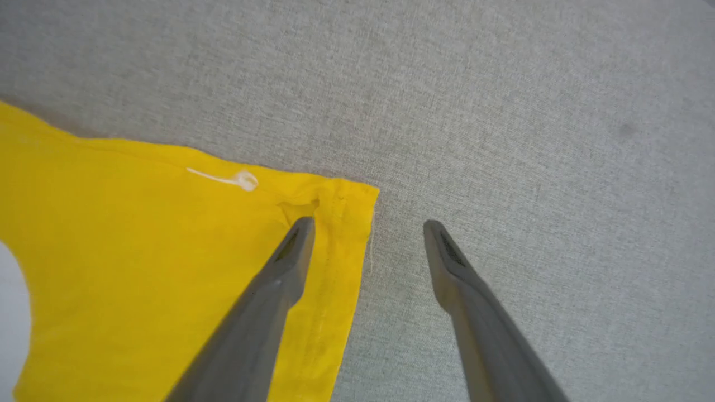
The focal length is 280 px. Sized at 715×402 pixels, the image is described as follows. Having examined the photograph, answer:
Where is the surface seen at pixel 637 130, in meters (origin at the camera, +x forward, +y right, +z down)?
(0.154, 0.163, -0.040)

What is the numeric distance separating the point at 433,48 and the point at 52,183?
183mm

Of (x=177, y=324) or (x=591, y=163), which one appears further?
(x=591, y=163)

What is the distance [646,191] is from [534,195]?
78 millimetres

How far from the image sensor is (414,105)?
5.30 inches

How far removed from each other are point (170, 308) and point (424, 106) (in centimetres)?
15.0

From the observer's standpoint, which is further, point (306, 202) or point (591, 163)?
point (591, 163)

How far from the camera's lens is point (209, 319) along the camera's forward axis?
122mm

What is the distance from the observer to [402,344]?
0.444ft

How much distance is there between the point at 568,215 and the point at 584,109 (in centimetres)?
6.0

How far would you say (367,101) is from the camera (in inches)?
5.17

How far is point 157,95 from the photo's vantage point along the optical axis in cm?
11.9

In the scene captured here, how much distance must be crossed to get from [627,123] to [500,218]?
0.326 ft

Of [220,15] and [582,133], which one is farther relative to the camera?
[582,133]

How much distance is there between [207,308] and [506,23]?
20.6 centimetres

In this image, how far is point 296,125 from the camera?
0.13 meters

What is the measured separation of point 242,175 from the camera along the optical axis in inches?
4.74

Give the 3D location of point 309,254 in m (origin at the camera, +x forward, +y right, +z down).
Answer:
(0.097, -0.017, 0.020)

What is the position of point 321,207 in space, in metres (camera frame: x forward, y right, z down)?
(0.123, -0.016, 0.004)

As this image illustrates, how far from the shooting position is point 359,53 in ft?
0.43

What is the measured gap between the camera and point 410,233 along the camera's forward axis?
133mm
